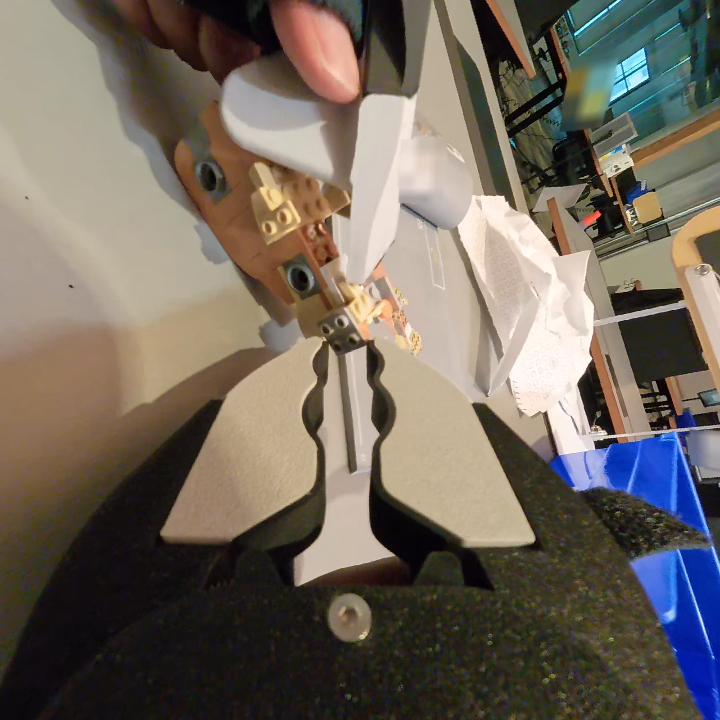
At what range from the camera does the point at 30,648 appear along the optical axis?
0.047 metres

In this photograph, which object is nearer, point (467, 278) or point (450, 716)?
point (450, 716)

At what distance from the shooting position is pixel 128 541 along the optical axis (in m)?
0.060

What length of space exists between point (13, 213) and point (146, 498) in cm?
10.0

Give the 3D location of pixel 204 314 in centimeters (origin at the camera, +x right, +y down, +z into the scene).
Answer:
(-6.1, -1.8, 14.0)

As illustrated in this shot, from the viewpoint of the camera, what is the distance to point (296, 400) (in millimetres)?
94

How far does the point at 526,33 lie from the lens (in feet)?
8.775

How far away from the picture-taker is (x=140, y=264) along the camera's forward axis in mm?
127

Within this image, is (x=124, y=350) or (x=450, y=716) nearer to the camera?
(x=450, y=716)

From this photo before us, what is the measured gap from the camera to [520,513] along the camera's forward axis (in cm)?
6.8

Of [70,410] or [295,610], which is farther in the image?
[70,410]

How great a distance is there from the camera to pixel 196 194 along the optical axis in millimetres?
144

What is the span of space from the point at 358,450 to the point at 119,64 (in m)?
0.188

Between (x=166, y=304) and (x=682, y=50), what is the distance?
7.892 meters

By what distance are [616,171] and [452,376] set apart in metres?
4.734

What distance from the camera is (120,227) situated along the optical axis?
12.6 centimetres

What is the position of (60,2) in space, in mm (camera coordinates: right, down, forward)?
(-109, -129, 130)

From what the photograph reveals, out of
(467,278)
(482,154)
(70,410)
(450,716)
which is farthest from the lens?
(482,154)

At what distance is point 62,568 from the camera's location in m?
0.056

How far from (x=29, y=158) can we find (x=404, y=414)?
0.454 feet

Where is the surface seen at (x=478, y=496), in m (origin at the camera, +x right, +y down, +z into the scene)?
(0.023, 0.027, 0.071)

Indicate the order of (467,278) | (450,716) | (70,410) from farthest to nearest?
(467,278) > (70,410) > (450,716)

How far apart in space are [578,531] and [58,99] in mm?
193
